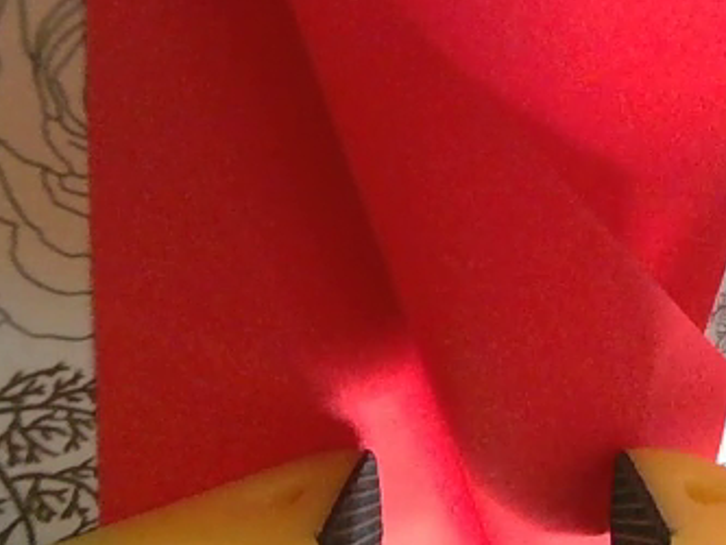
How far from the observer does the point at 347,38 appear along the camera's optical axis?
68 mm

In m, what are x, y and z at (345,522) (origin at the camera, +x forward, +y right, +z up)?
(0.081, -0.001, -0.023)

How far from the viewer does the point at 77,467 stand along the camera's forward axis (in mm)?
74

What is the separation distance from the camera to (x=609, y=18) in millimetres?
86

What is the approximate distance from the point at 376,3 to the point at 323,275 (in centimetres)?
2.5

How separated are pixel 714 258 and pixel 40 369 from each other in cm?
9.8

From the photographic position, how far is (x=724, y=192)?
118 mm

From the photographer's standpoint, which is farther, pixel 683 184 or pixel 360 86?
pixel 683 184

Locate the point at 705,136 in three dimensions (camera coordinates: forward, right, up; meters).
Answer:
(0.108, 0.046, 0.018)

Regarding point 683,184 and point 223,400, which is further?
point 683,184

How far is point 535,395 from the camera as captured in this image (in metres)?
0.10

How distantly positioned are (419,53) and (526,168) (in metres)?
0.02

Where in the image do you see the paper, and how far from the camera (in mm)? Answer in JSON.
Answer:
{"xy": [493, 44], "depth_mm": 78}

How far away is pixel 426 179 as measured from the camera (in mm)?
78

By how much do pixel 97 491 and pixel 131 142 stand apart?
0.03m

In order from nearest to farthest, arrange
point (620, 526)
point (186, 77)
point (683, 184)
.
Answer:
point (186, 77)
point (620, 526)
point (683, 184)

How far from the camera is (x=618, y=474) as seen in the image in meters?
0.09

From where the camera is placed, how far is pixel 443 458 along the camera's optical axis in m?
0.10
